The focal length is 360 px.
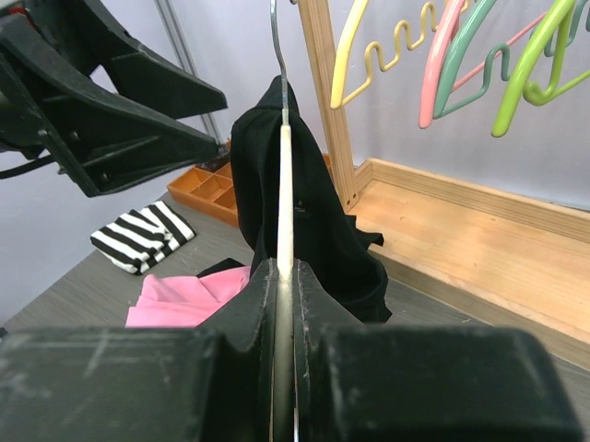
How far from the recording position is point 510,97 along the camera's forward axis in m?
0.226

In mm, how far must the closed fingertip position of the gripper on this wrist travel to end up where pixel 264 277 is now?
31

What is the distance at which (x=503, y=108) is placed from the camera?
23.0 cm

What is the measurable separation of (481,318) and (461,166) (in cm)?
35.3

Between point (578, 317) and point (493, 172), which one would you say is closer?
point (578, 317)

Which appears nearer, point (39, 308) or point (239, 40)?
point (39, 308)

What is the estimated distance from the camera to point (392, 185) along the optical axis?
77.7cm

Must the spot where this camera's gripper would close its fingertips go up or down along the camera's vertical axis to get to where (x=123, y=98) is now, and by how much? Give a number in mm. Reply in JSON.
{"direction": "up", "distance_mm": 90}

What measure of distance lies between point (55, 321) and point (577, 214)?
37.08 inches

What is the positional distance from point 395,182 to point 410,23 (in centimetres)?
29.9

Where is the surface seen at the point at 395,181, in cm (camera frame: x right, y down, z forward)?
(22.3, -9.2, 76.8)

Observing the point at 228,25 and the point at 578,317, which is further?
the point at 228,25

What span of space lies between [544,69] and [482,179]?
0.233 metres

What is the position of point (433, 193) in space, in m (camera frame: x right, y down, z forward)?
(0.286, -0.062, 0.718)

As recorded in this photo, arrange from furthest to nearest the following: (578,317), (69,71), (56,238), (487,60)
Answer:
1. (56,238)
2. (578,317)
3. (487,60)
4. (69,71)

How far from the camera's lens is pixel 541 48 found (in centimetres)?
21.5

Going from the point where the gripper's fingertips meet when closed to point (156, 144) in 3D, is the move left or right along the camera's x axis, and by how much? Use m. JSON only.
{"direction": "left", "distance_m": 0.079}

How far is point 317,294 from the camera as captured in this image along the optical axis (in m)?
0.103

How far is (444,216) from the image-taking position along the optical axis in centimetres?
67.9

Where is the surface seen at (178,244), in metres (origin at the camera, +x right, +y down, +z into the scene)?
(-0.242, 0.042, 0.782)

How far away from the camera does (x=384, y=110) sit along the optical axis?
0.761 metres

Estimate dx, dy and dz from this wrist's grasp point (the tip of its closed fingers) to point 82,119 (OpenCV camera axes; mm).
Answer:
(-116, -78, 54)

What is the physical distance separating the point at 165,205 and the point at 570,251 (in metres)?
0.832

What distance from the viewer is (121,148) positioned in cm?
21.8

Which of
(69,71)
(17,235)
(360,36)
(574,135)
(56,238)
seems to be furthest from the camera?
(56,238)

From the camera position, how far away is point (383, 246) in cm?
65.9

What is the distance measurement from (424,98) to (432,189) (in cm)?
49.6
